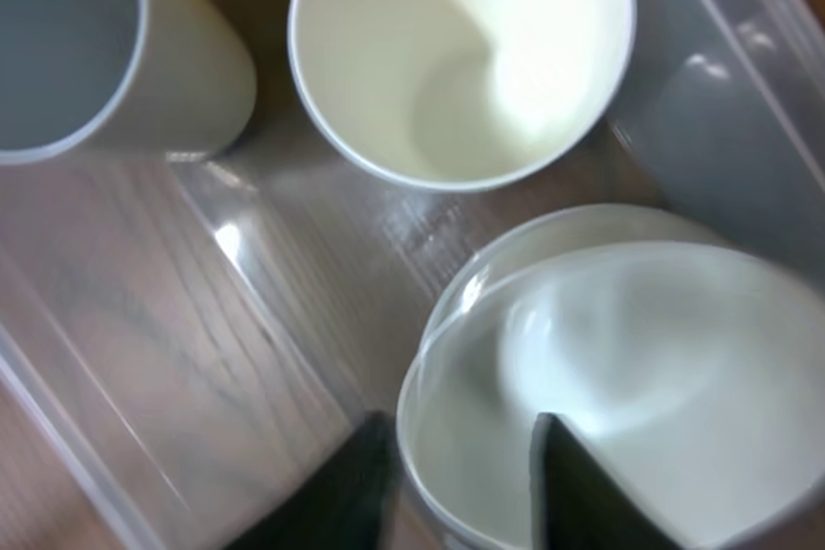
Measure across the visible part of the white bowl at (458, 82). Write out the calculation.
Actual span: about 7.2 cm
Opposite edges: (300, 91), (614, 91)
Apparent span = 614 - 300 = 314 px
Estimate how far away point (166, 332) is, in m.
0.216
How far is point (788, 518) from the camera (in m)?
0.210
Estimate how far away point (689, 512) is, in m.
0.158
